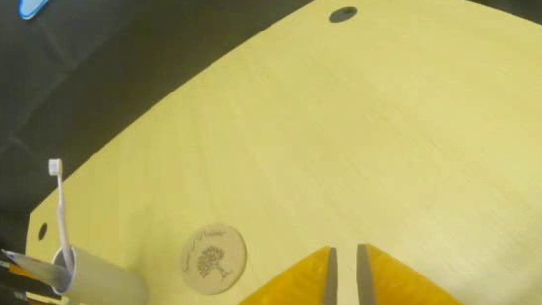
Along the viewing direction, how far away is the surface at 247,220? About 32 cm.
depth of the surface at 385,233 The surface at 385,233 sits about 23 cm away.
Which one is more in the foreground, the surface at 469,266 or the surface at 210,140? The surface at 469,266 is closer to the camera.
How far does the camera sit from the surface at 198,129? Its depth is about 50 cm.
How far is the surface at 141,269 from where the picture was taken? That's 35 cm.
